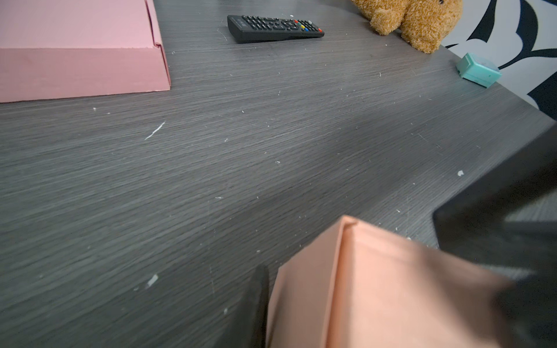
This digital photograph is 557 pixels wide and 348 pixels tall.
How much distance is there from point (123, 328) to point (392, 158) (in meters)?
0.258

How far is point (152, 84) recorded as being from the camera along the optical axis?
0.195 m

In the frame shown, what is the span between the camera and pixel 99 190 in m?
0.138

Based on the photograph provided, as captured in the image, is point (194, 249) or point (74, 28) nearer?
point (194, 249)

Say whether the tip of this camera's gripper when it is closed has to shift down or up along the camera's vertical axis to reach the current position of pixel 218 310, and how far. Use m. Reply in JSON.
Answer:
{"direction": "down", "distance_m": 0.030}

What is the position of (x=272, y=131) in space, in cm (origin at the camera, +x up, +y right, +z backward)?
(3.5, -1.3, -20.7)

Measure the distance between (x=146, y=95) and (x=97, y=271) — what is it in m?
0.152

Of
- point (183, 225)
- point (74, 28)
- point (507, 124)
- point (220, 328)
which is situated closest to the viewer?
point (220, 328)

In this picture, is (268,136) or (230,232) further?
(268,136)

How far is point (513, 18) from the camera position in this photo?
0.441 metres

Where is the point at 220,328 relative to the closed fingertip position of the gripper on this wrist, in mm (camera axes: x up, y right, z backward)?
(-37, -37, -18)

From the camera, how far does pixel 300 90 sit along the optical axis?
0.844 feet

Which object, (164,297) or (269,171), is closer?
(164,297)

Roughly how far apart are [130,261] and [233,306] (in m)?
0.069

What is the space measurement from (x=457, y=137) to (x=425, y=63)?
217mm

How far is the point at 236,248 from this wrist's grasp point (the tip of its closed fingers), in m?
0.055

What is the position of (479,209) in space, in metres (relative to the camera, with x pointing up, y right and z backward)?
(-0.011, 0.050, -0.051)

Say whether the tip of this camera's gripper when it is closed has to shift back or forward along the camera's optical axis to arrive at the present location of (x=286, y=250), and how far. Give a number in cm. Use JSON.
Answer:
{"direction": "forward", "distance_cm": 4.9}

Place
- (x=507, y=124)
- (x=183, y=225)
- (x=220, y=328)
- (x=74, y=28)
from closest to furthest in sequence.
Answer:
(x=220, y=328) < (x=183, y=225) < (x=74, y=28) < (x=507, y=124)

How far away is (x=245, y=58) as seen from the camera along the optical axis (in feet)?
0.890

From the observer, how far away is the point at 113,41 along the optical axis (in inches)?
6.53

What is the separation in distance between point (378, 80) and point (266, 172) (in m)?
0.263

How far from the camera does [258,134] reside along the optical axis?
0.200m

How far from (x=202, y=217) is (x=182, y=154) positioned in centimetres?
5.9

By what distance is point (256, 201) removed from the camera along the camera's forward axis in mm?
159

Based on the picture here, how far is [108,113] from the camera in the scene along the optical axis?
0.570ft

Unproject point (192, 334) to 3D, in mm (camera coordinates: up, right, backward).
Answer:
(-88, -52, -108)
